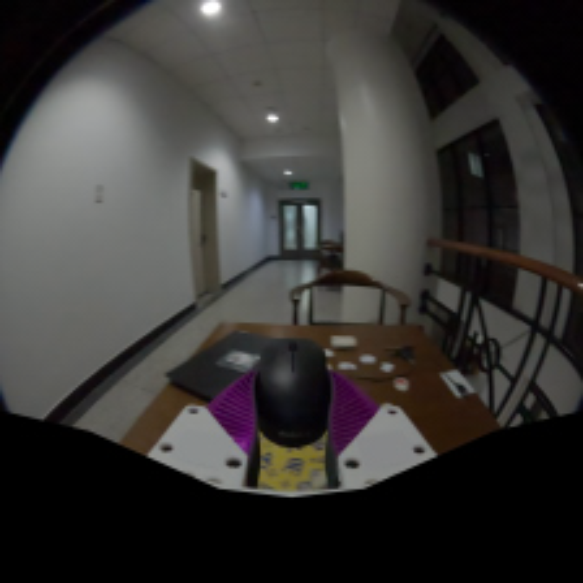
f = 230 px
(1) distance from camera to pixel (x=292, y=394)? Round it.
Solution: The camera is 11 cm from pixel (x=292, y=394).
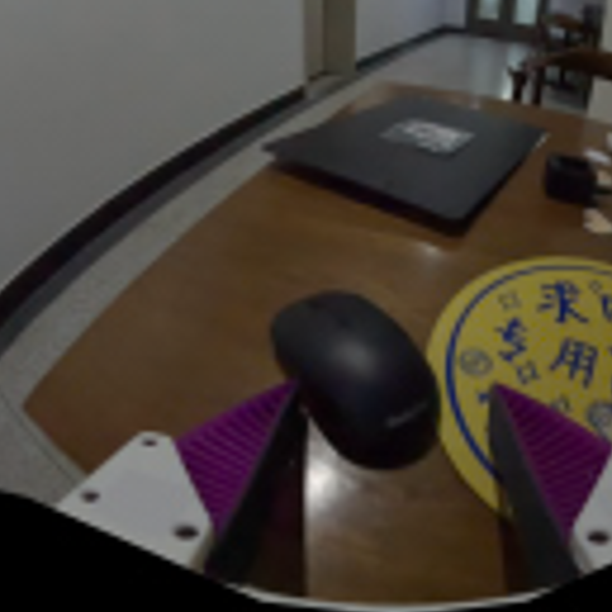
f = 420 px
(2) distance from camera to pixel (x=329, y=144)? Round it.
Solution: The camera is 42 cm from pixel (x=329, y=144).
